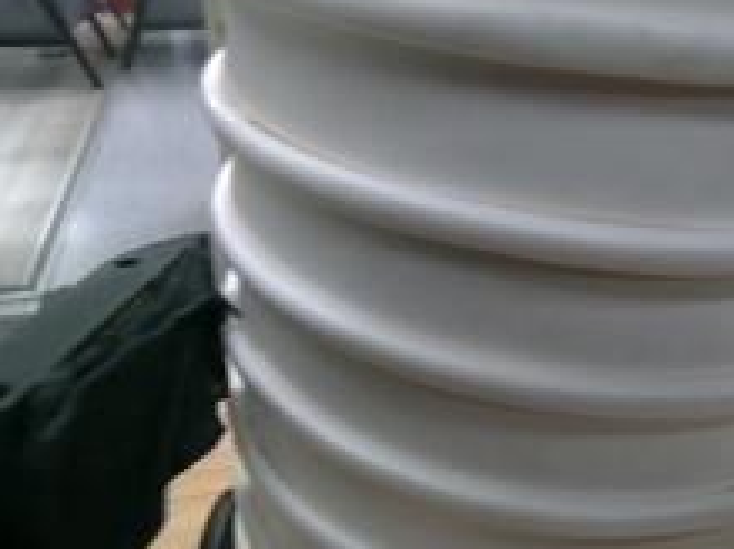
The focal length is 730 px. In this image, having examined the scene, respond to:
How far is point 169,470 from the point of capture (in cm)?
8.4

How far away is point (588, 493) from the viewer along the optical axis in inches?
2.41

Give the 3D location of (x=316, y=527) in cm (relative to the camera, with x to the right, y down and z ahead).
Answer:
(-0.5, 2.5, 7.6)

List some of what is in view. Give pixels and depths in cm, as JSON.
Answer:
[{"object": "ribbed rims", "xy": [571, 269], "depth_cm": 5.3}]

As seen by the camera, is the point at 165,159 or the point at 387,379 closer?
the point at 387,379

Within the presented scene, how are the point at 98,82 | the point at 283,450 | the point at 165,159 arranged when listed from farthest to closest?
the point at 98,82
the point at 165,159
the point at 283,450

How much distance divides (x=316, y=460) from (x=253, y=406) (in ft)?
0.042

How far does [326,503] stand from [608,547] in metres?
0.028

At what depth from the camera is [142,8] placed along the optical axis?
10.801ft

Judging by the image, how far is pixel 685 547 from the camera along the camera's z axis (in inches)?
2.52

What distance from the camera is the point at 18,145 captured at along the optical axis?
2.573 metres

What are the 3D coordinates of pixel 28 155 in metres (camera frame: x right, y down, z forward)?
(-1.048, -0.378, 2.495)

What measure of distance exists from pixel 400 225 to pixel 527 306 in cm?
1.2

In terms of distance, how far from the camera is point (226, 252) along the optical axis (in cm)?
7.6

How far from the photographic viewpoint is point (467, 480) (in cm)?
6.4

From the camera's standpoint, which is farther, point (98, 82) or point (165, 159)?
point (98, 82)

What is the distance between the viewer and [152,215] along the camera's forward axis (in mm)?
2103
